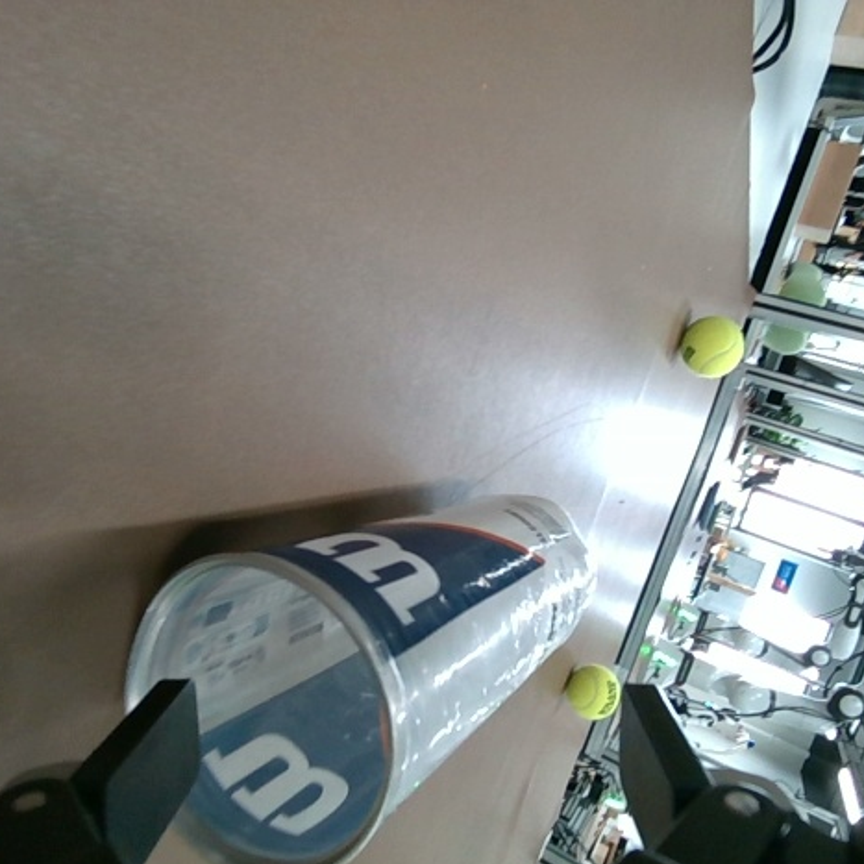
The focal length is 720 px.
fingertips to the can @ <409, 609> under 0.064 meters? Answer yes or no.
Answer:
yes
